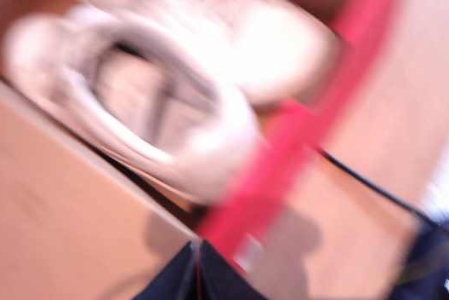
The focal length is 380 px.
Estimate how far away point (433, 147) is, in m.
0.279
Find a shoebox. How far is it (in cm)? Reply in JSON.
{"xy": [36, 232], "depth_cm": 23.4}
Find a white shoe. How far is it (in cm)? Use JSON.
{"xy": [113, 77], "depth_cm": 30.7}
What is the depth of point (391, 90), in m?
0.303
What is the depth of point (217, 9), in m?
0.320
